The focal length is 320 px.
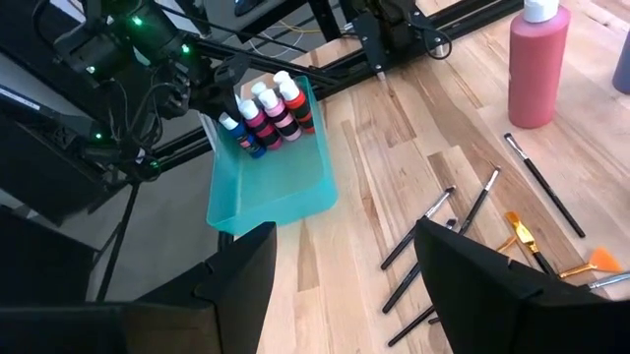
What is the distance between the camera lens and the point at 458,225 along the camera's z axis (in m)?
0.37

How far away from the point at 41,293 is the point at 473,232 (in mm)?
2195

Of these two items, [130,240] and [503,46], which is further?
[130,240]

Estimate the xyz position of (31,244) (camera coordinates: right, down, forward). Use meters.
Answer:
(-1.645, 0.376, 1.775)

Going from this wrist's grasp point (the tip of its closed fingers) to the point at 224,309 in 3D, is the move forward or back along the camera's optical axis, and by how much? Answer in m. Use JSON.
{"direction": "back", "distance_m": 0.047}

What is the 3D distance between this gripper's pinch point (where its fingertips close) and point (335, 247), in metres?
0.32

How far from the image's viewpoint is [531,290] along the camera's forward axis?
0.198 feet

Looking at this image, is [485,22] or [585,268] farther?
[485,22]

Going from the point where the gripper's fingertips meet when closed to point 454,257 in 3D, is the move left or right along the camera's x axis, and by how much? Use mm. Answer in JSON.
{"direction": "right", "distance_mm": 23}

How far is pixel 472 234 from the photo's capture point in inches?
14.07

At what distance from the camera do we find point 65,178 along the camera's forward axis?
7.592 ft

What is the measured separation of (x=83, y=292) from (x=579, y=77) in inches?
95.88

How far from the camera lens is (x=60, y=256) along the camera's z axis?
1.88m

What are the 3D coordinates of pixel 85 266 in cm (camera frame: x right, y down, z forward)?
(-149.7, 56.3, 198.4)

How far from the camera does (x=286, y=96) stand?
1.681ft

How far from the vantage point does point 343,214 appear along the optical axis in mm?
445

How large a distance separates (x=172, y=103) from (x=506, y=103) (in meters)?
0.45

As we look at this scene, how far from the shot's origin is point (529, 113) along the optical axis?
1.253 ft

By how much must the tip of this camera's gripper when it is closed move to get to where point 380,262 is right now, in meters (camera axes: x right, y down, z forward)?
(0.059, 0.083, 0.274)

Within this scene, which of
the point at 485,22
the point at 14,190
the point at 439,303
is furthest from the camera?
the point at 14,190

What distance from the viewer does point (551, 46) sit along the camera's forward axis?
310 mm

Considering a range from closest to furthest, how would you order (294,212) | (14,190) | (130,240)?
(294,212)
(130,240)
(14,190)

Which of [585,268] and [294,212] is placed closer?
[585,268]

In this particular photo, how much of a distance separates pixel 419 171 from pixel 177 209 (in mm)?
1897

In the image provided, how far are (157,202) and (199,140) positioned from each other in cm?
170.1

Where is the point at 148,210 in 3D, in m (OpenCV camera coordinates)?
(-1.174, 0.224, 2.131)

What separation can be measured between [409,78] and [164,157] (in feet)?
1.79
